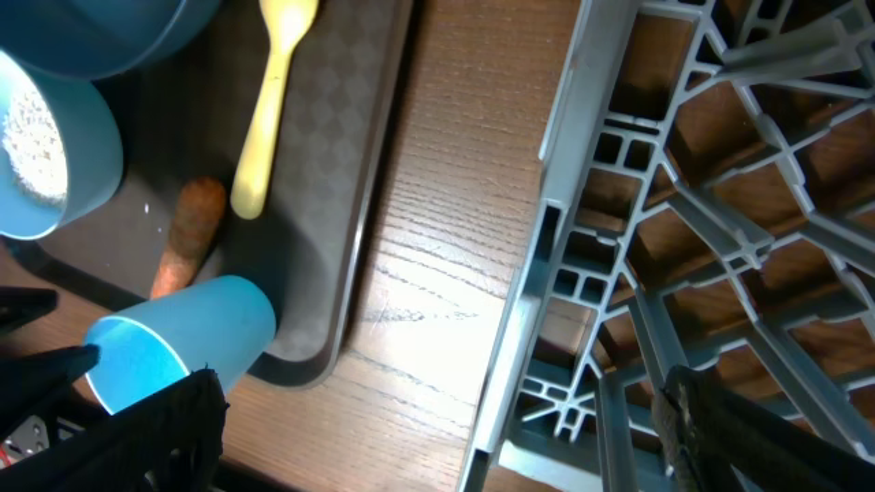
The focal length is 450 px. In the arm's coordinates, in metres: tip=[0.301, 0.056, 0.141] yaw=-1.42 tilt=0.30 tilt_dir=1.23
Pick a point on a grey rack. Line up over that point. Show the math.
Grey rack: at (536, 444)
Going straight down, the gripper lands at: (511, 231)
Offset right in the picture ≈ 0.023 m
Offset up in the picture ≈ -0.114 m
Picture right, in the arm's axes = (cos(yaw), sin(yaw)) = (cos(-1.42), sin(-1.42)) = (0.150, -0.989)
Picture up, in the arm's axes = (-sin(yaw), cos(yaw)) = (0.989, 0.150)
Move = offset right × picture right + offset up × picture up = 0.023 × (0.150, -0.989) + (-0.114) × (0.989, 0.150) = (-0.109, -0.040) m
Goal = tip + move = (0.301, 0.056) + (-0.109, -0.040) = (0.192, 0.016) m
Length of the move = √((-0.109)² + (-0.040)²) = 0.116 m
Lined up already (within 0.02 m)? 0.116 ≥ 0.02, so no
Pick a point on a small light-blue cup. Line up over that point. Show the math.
Small light-blue cup: at (193, 330)
Going straight down, the gripper lands at: (511, 231)
Offset right in the picture ≈ -0.157 m
Offset up in the picture ≈ -0.050 m
Picture right, in the arm's axes = (cos(yaw), sin(yaw)) = (cos(-1.42), sin(-1.42)) = (0.150, -0.989)
Picture up, in the arm's axes = (-sin(yaw), cos(yaw)) = (0.989, 0.150)
Move = offset right × picture right + offset up × picture up = -0.157 × (0.150, -0.989) + (-0.050) × (0.989, 0.150) = (-0.073, 0.148) m
Goal = tip + move = (0.301, 0.056) + (-0.073, 0.148) = (0.228, 0.204) m
Length of the move = √((-0.073)² + 0.148²) = 0.165 m
Lined up already (within 0.02 m)? 0.165 ≥ 0.02, so no
